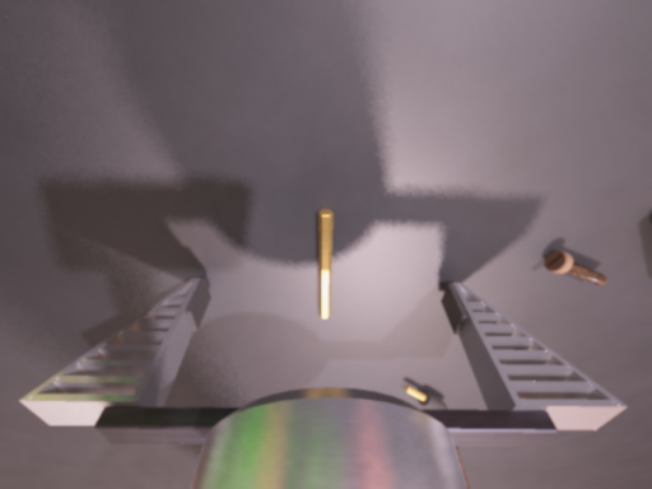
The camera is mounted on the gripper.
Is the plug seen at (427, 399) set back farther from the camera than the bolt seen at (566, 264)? Yes
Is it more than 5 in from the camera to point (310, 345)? Yes
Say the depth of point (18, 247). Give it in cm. Roughly 12.5 cm
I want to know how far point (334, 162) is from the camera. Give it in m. Roughly 0.103 m
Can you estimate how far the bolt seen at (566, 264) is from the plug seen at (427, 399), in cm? Roughly 12.1 cm
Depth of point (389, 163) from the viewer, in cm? Roughly 10.3 cm
